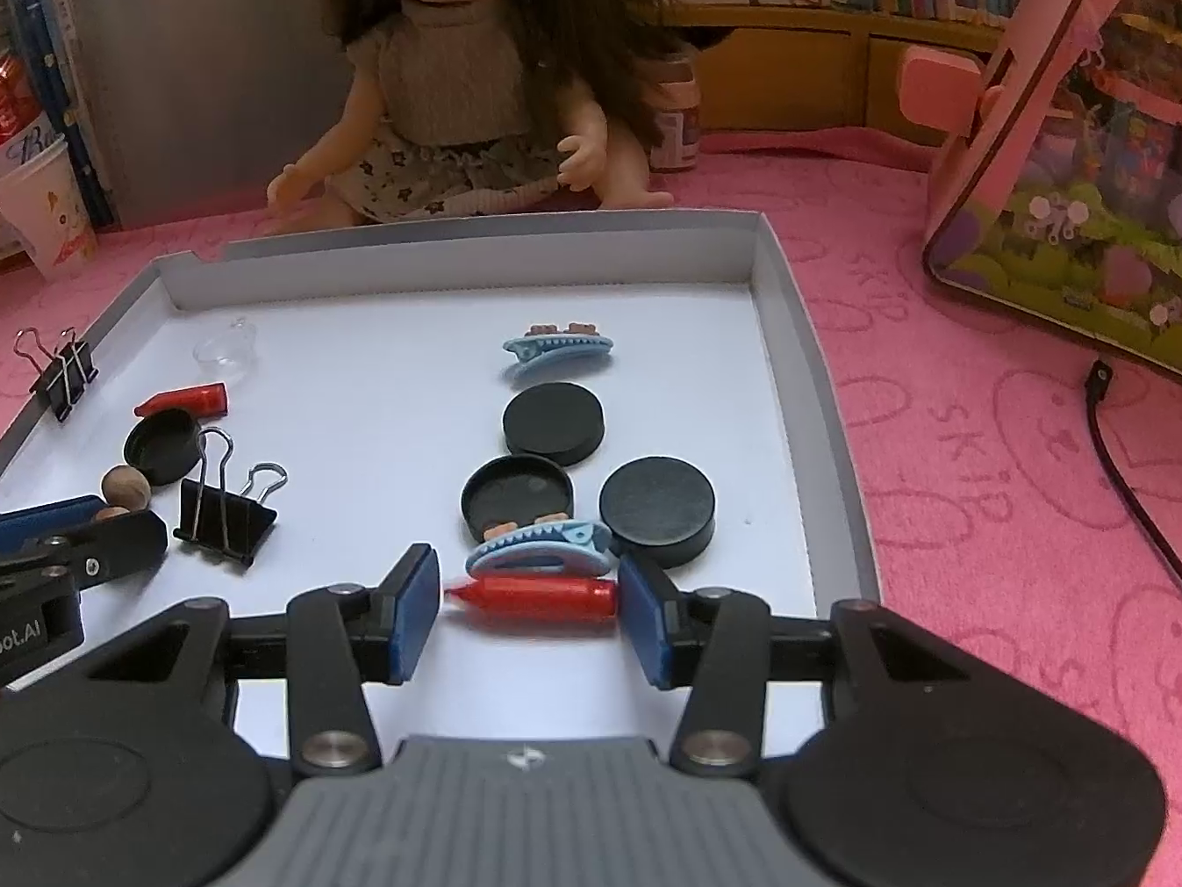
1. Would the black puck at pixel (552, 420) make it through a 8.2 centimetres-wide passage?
Yes
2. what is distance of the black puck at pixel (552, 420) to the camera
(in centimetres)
I'd say 21.3 centimetres.
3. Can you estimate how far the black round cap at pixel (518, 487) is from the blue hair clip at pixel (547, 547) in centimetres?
They're about 3.3 centimetres apart.
